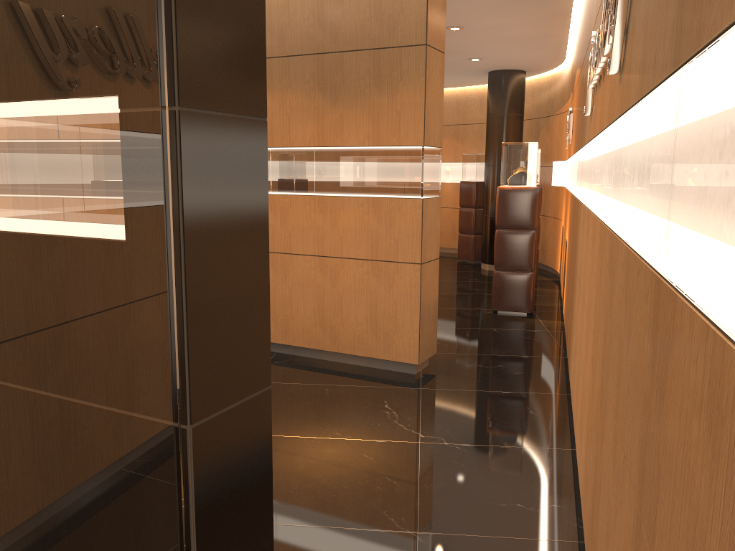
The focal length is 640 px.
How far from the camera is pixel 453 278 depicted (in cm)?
1003

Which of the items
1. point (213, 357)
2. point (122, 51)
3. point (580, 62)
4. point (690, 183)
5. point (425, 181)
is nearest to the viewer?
point (690, 183)

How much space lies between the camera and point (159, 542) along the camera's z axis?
1.73 metres

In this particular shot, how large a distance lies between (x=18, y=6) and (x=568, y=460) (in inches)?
138

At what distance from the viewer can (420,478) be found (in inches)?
137

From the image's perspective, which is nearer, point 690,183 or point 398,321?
point 690,183

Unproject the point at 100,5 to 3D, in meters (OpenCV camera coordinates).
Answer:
(-0.59, -0.59, 1.40)

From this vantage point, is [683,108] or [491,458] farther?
[491,458]

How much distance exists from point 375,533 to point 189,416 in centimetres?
149

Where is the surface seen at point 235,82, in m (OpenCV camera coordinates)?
(-0.38, -0.56, 1.86)

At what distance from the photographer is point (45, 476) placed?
51.8 inches

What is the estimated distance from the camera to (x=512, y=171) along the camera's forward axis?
7293mm

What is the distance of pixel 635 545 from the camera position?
1.40 metres

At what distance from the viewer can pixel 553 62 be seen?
9.65m

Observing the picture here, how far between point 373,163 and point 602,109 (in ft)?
7.67

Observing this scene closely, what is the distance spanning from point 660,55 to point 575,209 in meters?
4.24

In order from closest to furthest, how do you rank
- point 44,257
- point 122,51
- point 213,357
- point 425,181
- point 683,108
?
point 683,108 < point 44,257 < point 122,51 < point 213,357 < point 425,181

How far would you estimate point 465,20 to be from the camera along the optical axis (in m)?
7.02

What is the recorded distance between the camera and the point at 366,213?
519 cm

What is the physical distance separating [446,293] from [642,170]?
7160 millimetres

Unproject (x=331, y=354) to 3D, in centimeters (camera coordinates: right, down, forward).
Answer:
(-31, 69, 560)

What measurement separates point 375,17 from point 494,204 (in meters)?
6.19

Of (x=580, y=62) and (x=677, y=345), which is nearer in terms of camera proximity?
(x=677, y=345)
